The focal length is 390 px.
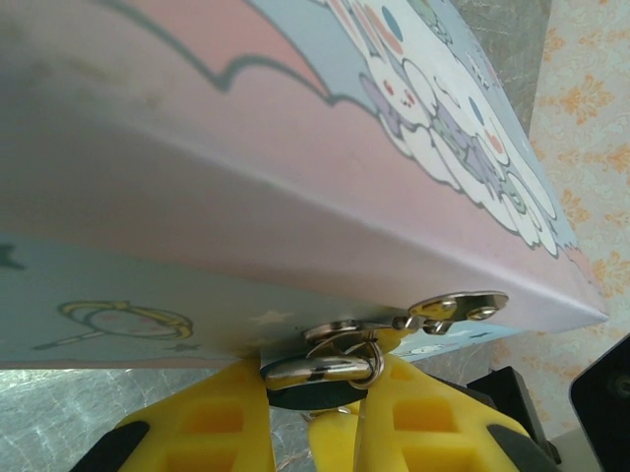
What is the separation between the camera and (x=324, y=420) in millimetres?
123

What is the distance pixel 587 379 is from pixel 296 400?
0.389 ft

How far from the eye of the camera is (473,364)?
46.4 cm

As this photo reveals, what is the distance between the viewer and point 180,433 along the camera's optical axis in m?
0.061

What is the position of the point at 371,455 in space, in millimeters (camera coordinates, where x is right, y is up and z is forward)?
(9, -32, 56)

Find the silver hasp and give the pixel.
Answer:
(457, 306)

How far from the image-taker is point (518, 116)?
0.421 metres

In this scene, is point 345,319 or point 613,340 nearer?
point 345,319

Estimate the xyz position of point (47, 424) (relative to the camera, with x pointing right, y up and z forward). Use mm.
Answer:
(-97, -70, 142)

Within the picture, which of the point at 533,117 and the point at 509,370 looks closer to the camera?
the point at 509,370

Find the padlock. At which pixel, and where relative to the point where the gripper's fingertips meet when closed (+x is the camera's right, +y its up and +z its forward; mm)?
[320,390], offset (1, 4, -16)

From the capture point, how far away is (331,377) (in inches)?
2.69

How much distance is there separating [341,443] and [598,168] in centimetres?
51.6

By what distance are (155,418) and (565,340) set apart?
0.580 metres

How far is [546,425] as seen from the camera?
526 millimetres

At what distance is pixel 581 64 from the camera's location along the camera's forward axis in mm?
481

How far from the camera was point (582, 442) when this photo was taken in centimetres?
14.8

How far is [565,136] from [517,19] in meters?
0.197
